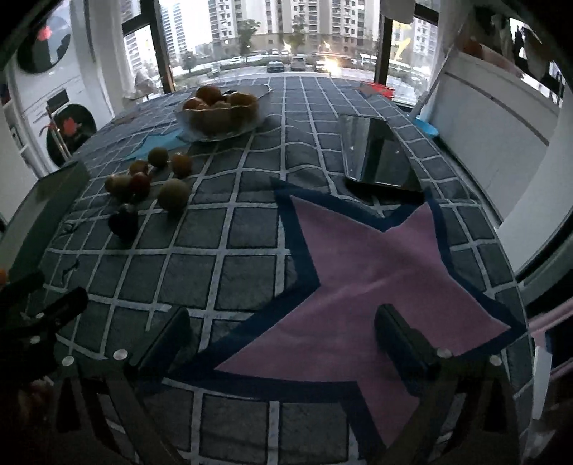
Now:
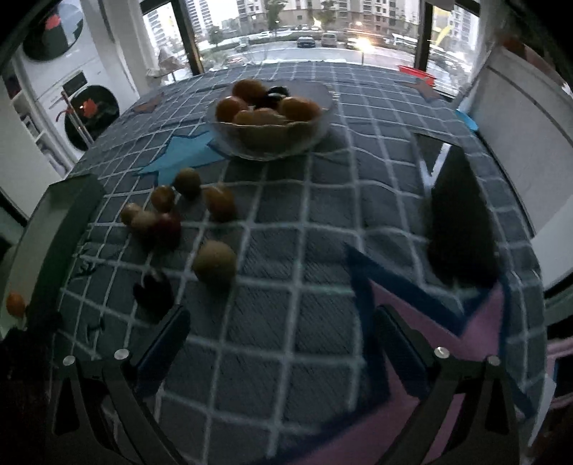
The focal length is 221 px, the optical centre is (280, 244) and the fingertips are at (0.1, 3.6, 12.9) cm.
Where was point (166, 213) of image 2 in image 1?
[140, 172]
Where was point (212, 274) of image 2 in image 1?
[171, 199]
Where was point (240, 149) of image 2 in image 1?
[199, 135]
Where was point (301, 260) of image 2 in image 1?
[235, 189]
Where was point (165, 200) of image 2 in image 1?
[140, 169]
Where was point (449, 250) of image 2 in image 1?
[364, 177]
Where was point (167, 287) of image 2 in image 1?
[135, 218]
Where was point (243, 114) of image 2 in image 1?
[201, 106]
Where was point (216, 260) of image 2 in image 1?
[172, 187]
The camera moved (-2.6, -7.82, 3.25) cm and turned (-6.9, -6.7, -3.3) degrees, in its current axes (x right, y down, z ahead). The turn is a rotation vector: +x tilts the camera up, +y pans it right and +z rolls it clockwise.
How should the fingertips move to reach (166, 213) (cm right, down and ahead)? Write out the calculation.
Same point in image 1: (140, 172)
Lens distortion: too large to triangulate
Estimated depth ≈ 15.2 cm
Right of the camera ≈ -8.8 cm
Down from the camera ≈ -2.4 cm
From the fingertips = (right, down, depth) - fingertips = (-8.8, -2.4, 15.2) - (0.1, 3.6, 12.9) = (-8.9, -6.0, 2.3) cm
Between the fingers? no
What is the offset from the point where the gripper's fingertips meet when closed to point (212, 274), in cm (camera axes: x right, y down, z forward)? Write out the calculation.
Same point in image 1: (171, 199)
Lens distortion: too large to triangulate
Estimated depth ≈ 12.7 cm
Right of the camera ≈ -4.1 cm
Down from the camera ≈ 1.8 cm
From the fingertips = (right, down, depth) - fingertips = (-4.1, 1.8, 12.7) - (0.1, 3.6, 12.9) = (-4.2, -1.8, -0.2) cm
Between the fingers? no
